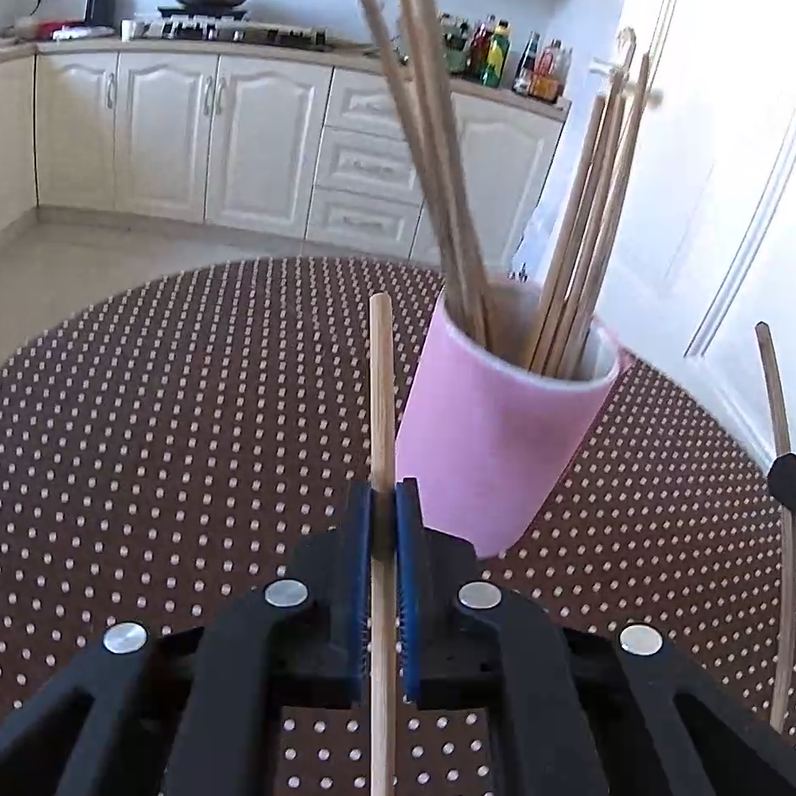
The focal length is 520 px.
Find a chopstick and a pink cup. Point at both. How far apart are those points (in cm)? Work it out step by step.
Chopstick: at (788, 568), depth ≈ 16.0 cm
Pink cup: at (489, 435), depth ≈ 19.3 cm
Difference in the image plane ≈ 14.5 cm
Depth difference = 19.3 - 16.0 = 3.3 cm
Straight-line distance = √(difference in the image plane² + depth difference²) = √(14.5² + 3.3²) = 14.9 cm
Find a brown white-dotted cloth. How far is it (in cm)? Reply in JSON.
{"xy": [143, 466], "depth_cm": 24.1}
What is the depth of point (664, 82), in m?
0.598
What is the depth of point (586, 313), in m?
0.222
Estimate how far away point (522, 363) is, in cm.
23.0
